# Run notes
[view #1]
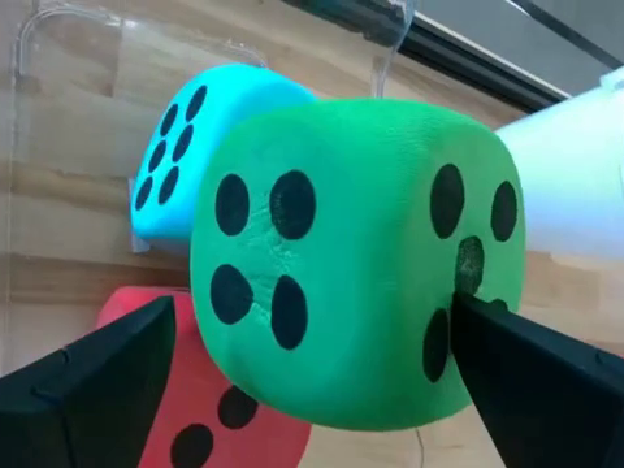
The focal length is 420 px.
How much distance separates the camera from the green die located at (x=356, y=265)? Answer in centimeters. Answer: around 9.1 cm
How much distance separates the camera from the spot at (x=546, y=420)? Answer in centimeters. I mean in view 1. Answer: around 7.6 cm
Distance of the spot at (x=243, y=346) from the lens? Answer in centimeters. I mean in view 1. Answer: around 11.0 cm
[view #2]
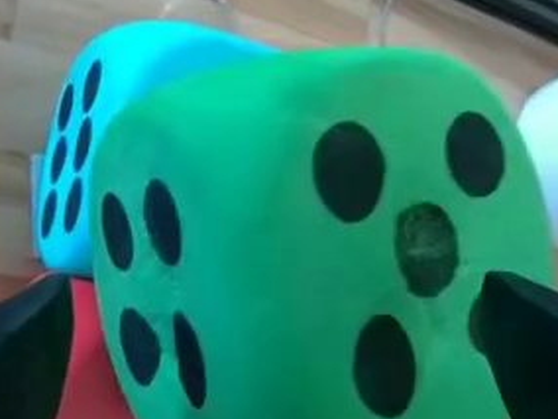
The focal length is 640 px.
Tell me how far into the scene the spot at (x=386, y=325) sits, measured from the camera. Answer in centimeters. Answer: around 11.0 cm
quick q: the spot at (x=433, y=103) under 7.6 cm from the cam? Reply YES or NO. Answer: NO
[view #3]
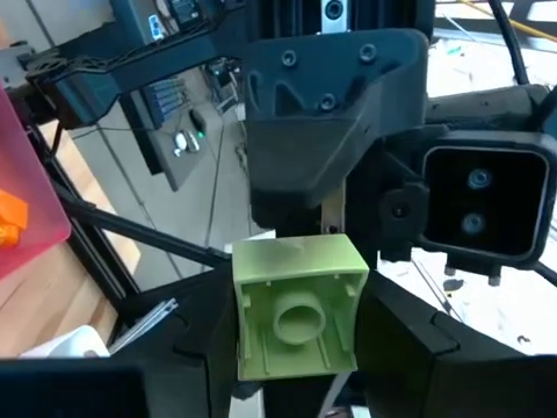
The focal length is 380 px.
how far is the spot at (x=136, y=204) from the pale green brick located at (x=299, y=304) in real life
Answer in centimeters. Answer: around 281.4 cm
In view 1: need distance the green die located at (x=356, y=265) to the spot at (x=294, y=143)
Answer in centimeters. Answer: around 3.3 cm
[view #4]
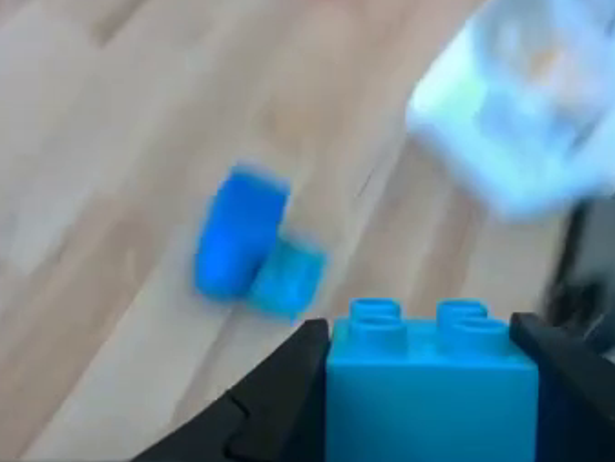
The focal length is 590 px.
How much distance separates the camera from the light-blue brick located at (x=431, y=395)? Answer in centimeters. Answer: around 8.3 cm
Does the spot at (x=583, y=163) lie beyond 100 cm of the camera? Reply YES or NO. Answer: NO
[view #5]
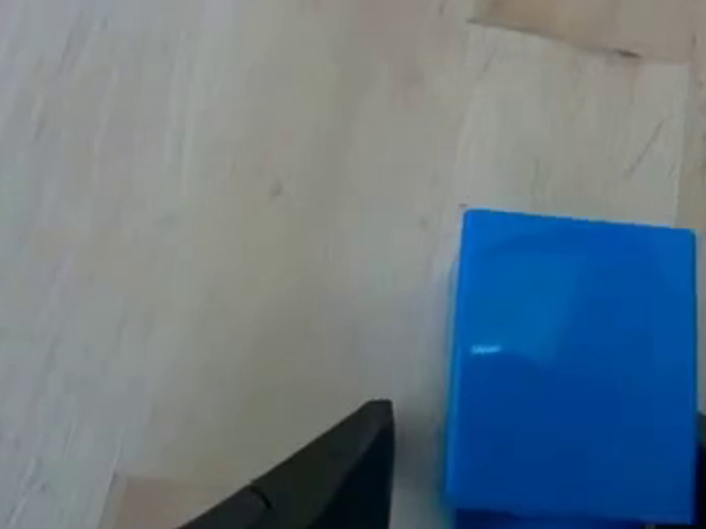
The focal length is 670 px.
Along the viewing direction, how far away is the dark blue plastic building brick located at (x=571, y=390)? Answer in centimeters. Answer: around 7.8 cm
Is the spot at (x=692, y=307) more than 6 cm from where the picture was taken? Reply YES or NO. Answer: YES
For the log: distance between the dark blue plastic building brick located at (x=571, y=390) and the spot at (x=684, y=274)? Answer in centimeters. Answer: around 2.2 cm
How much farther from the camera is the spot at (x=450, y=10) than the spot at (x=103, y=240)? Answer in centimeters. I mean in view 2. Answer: around 22.1 cm
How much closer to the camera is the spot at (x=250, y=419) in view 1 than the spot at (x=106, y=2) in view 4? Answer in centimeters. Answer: 18.6 cm
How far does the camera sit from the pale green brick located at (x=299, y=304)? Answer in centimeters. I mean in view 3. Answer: around 8.9 cm
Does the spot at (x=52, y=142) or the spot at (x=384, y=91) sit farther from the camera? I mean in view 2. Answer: the spot at (x=52, y=142)
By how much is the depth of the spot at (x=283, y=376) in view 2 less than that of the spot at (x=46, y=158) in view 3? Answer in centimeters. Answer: 44.9 cm
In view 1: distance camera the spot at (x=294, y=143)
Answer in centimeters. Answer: around 10.1 cm
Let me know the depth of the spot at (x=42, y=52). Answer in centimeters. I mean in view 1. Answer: around 19.9 cm
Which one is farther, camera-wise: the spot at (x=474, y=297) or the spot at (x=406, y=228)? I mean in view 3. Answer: the spot at (x=474, y=297)
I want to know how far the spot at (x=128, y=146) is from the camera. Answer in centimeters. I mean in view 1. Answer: around 21.9 cm
